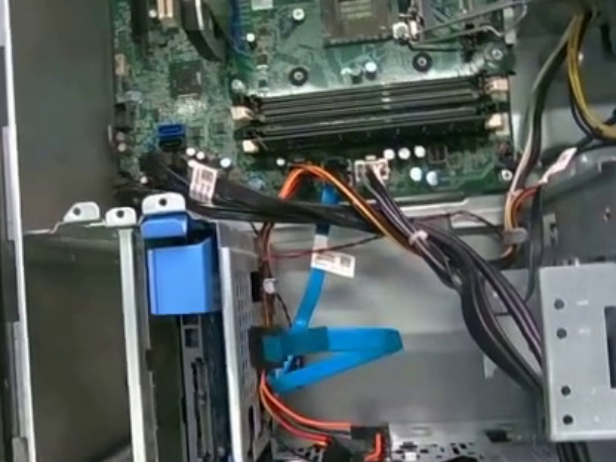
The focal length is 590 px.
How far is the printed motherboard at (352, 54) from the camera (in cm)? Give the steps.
Physical size ≈ 24.8 cm
Edge pixels: (116, 54), (510, 54)
Size in pixels = 510 − 116 = 394 px
Depth = focal length × physical size / size in pixels = 590 × 24.8 / 394 = 37.1 cm
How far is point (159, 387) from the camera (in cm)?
23.6
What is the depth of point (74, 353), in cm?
31.0
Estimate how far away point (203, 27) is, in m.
0.313
